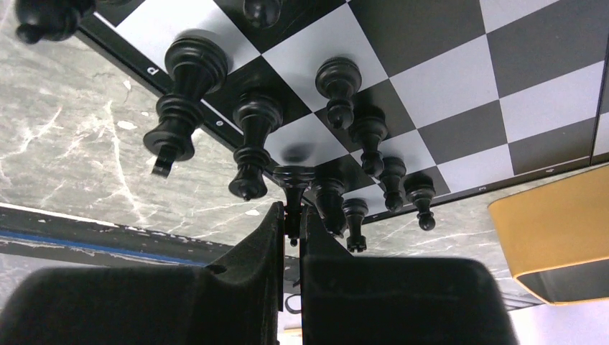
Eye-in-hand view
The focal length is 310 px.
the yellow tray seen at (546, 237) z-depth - 0.184 metres
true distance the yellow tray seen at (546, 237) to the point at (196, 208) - 0.229 metres
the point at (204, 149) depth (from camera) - 0.171 metres
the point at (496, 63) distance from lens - 0.104 metres
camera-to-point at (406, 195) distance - 0.172 metres
